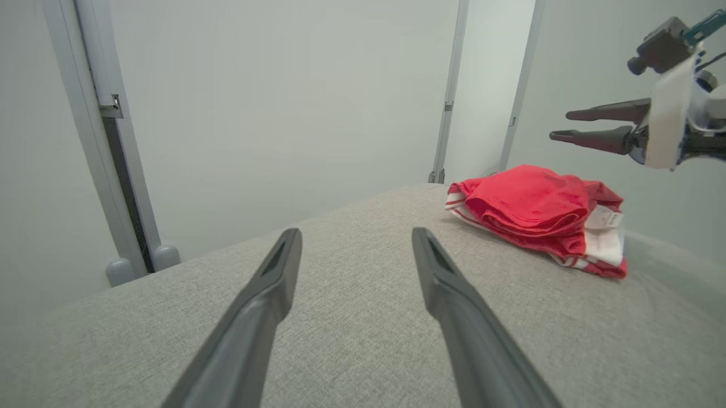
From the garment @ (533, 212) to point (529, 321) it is 5.6 inches.
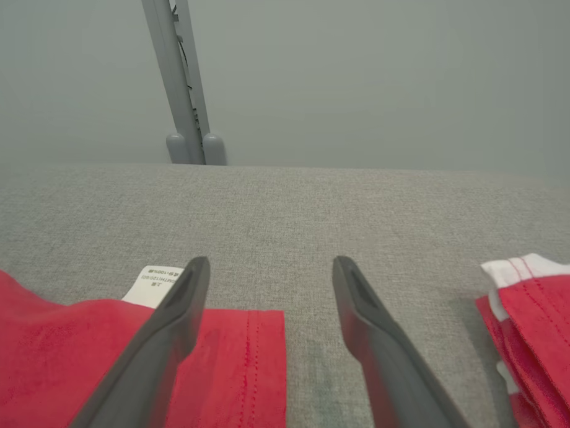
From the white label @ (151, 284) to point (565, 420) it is 7.3 inches.
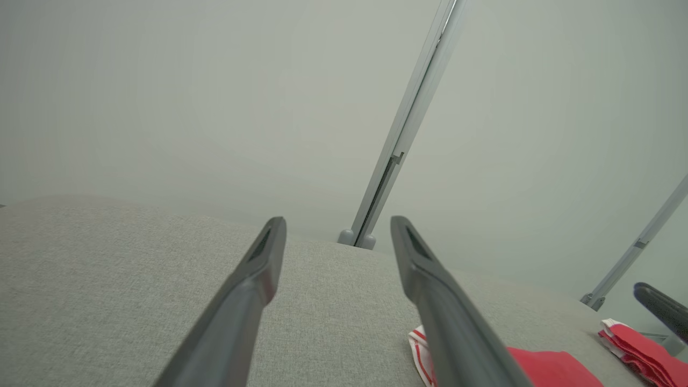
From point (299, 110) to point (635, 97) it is 38.4 inches.
